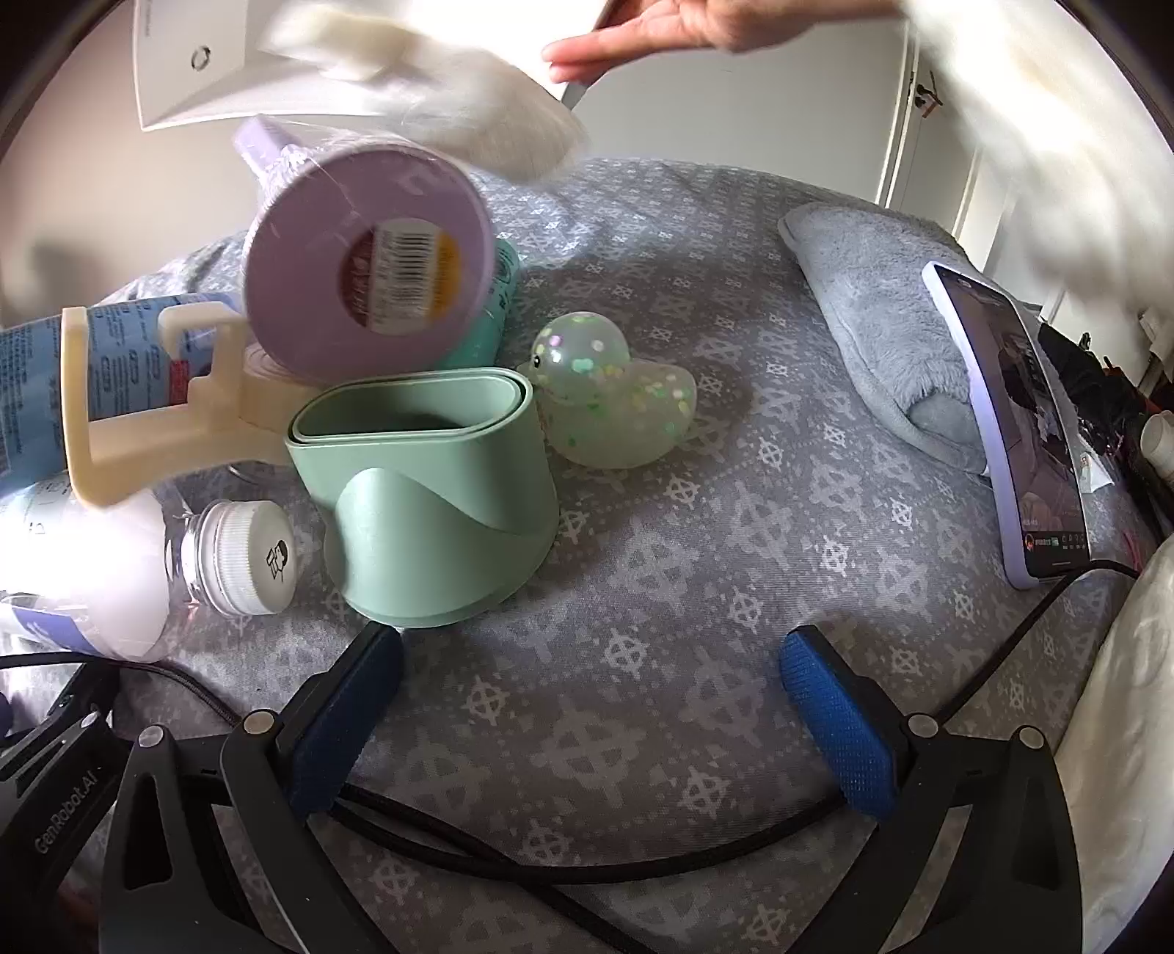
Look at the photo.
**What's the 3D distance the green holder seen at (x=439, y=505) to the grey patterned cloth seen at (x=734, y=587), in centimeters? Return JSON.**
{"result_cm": 8.2}

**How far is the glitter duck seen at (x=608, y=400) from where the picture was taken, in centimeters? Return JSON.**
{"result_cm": 13.0}

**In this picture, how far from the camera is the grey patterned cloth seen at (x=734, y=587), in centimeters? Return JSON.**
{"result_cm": 12.2}

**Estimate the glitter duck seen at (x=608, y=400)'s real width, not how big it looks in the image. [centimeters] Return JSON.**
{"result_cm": 3.7}

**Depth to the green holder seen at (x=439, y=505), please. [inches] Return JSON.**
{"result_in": 4.1}

